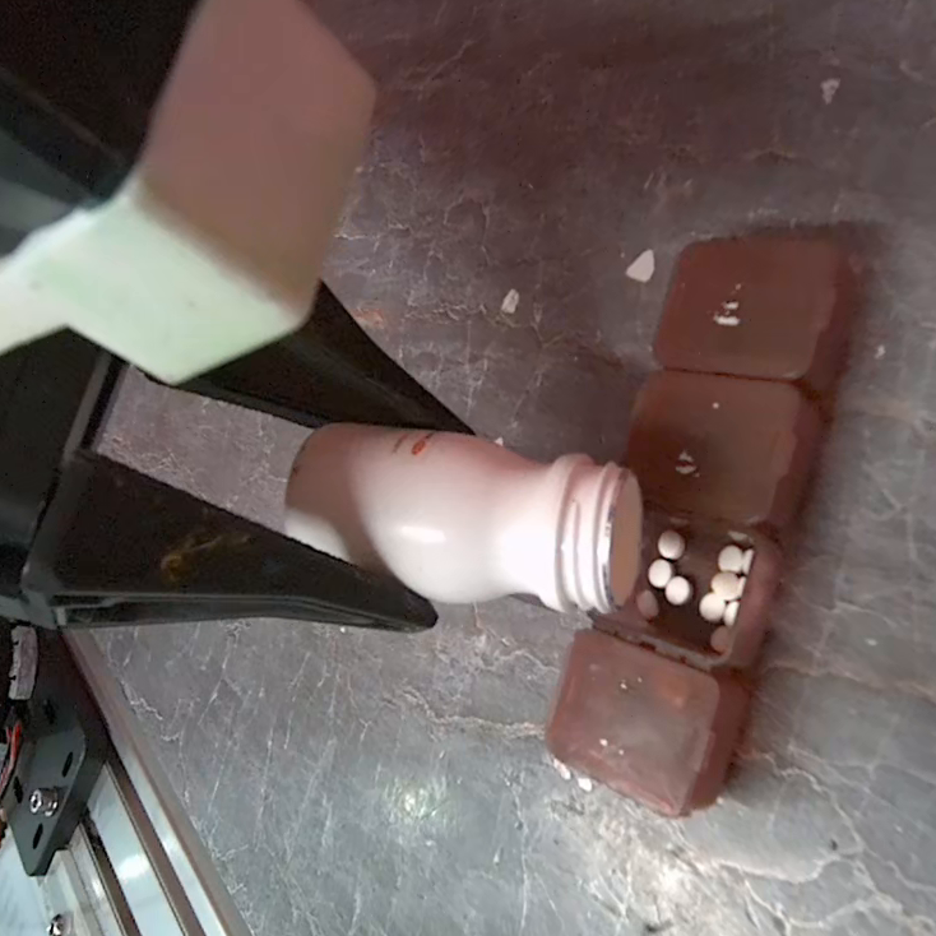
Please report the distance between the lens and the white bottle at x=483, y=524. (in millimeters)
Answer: 167 millimetres
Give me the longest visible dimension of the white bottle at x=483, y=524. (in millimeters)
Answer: 73 millimetres
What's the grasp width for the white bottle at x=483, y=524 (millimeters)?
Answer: 31 millimetres
